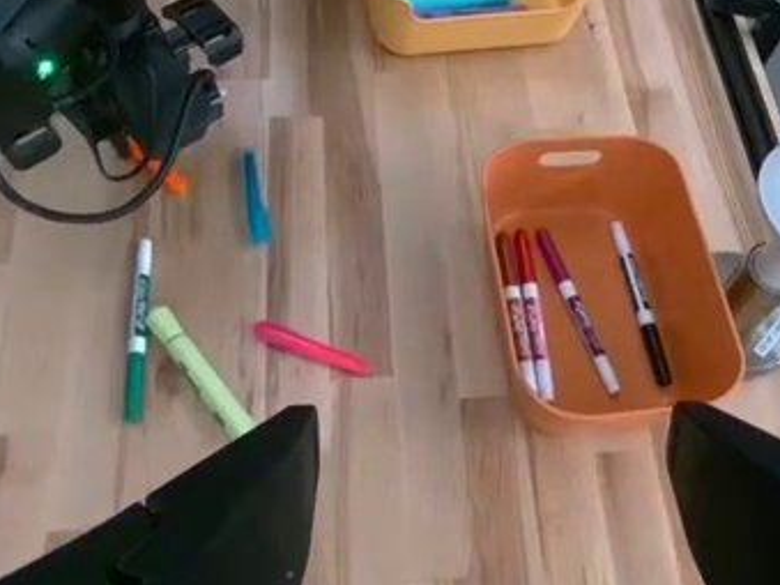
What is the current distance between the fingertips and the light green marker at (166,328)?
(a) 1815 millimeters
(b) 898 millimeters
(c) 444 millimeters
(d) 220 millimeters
(c)
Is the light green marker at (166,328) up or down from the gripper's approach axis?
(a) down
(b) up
(a)
